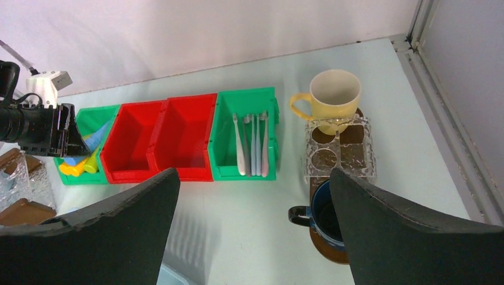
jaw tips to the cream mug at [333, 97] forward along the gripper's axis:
0.276 m
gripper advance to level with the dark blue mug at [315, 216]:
0.058 m
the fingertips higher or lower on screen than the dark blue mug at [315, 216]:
higher
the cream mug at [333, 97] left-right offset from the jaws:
right by 0.143 m
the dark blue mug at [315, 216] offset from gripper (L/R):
right by 0.082 m
